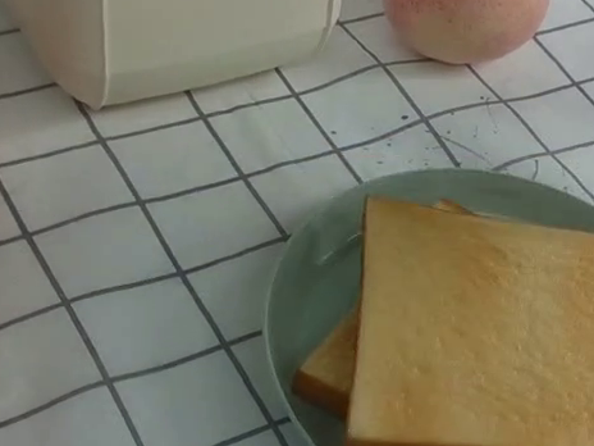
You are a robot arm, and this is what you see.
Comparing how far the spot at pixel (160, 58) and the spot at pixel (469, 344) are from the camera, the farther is the spot at pixel (160, 58).
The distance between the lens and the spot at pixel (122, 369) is 0.441 m.
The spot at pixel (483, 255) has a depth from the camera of 0.449 m.
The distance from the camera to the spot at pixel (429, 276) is 0.439 m.
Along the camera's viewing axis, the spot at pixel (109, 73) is 0.485 m out.
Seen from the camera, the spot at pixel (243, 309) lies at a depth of 0.471 m.
